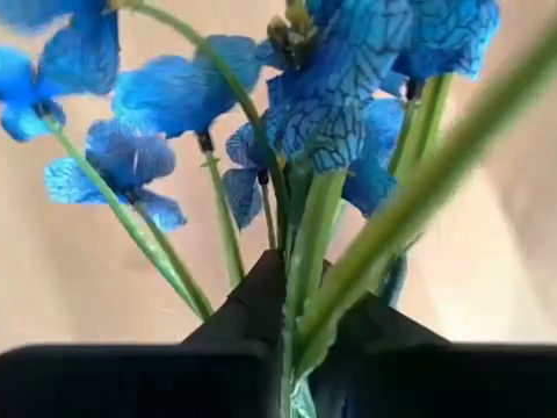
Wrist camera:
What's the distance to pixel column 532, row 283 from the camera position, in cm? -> 19.5 centimetres
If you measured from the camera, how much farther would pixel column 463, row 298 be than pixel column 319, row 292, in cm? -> 11.6 centimetres
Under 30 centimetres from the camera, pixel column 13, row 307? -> yes
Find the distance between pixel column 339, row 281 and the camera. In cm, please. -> 8.0 centimetres
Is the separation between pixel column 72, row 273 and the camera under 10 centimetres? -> no
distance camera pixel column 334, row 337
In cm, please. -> 7.0 centimetres
